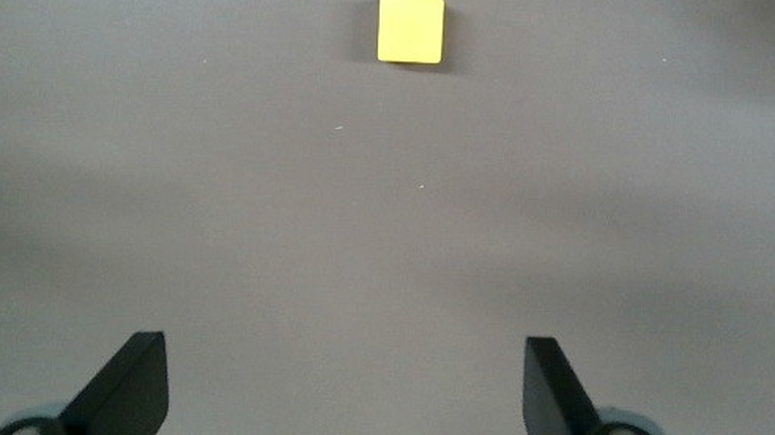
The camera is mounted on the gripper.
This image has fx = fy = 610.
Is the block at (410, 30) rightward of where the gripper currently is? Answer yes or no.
Yes
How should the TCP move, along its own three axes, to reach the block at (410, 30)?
Right 2.8 cm, up 10.0 cm, forward 32.2 cm
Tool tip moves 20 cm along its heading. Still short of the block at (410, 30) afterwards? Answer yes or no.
Yes
